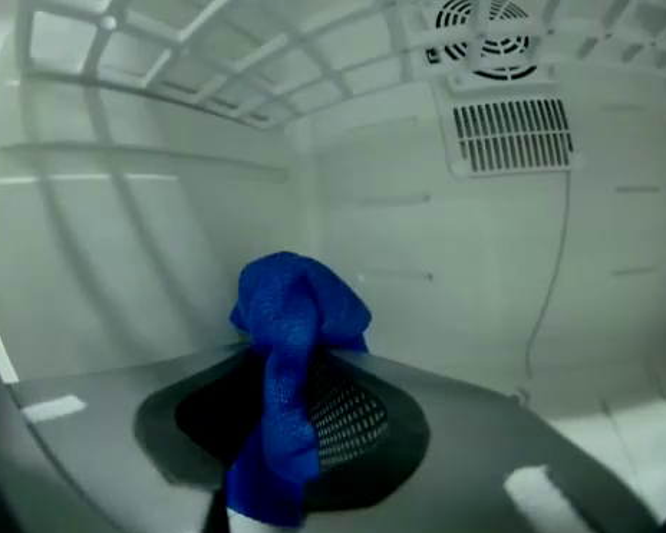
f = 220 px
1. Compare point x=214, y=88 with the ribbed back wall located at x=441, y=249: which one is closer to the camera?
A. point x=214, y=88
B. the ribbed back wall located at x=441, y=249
A
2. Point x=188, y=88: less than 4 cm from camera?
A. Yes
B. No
B
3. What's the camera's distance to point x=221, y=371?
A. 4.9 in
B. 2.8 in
B
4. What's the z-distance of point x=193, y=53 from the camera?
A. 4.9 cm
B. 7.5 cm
A
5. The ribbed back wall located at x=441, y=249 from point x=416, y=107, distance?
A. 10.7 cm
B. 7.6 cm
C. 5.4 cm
A
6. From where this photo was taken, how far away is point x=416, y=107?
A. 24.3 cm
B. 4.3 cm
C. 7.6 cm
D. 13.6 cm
D
